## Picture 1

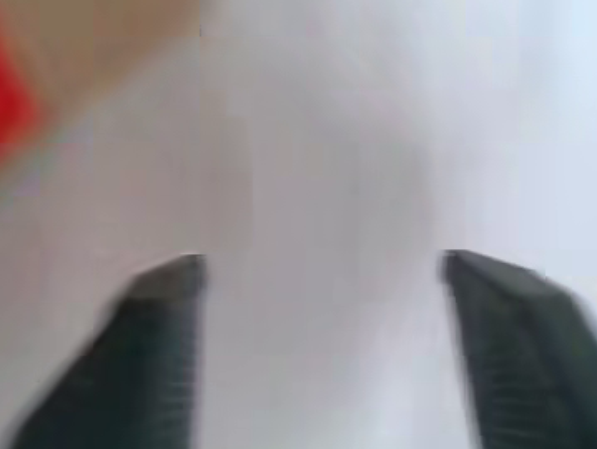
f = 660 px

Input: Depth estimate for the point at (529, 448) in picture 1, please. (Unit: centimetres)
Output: 7.1 cm.
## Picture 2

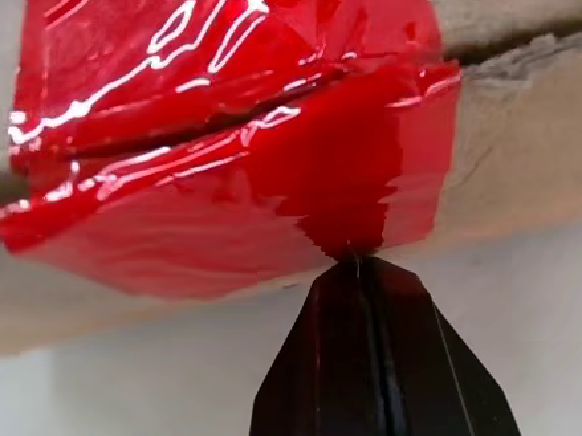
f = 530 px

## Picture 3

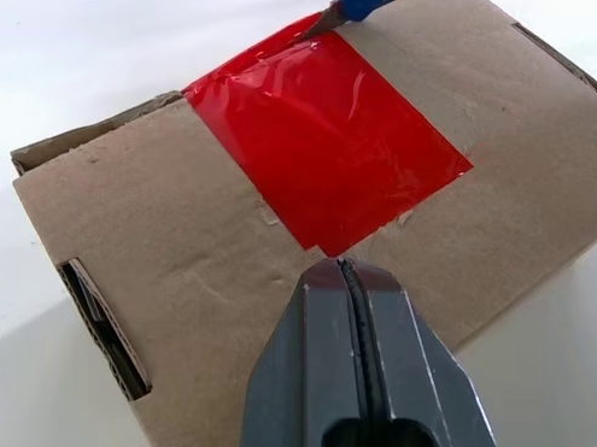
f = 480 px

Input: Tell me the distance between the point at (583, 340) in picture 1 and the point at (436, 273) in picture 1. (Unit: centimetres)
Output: 4.7 cm.
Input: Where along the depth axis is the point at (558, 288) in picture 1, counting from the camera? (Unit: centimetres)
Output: 7.8 cm.
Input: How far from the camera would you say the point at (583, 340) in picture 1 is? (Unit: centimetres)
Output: 7.0 cm.
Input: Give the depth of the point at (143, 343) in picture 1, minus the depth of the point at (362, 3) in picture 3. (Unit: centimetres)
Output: -7.2 cm.
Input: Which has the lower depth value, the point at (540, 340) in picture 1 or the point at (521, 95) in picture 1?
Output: The point at (540, 340) in picture 1.
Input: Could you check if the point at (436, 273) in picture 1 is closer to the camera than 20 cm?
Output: Yes.
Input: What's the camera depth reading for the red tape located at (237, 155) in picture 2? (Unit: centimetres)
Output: 5.7 cm.
